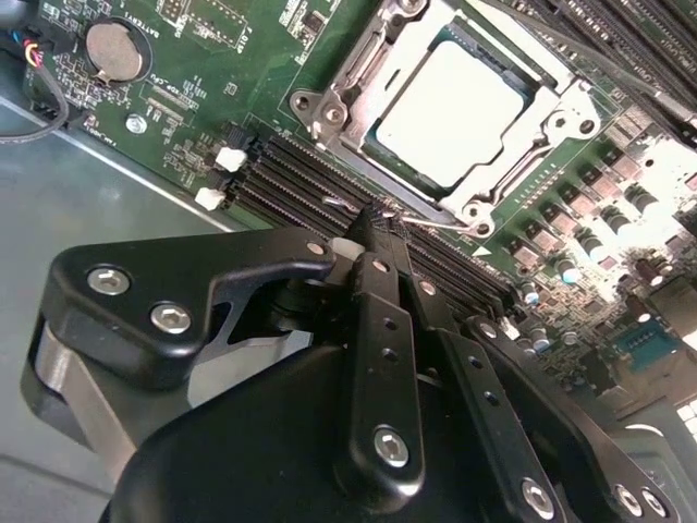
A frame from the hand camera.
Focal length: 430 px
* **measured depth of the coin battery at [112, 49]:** 15cm
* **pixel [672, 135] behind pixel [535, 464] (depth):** 9cm
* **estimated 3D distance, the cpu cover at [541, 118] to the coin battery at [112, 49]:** 16cm
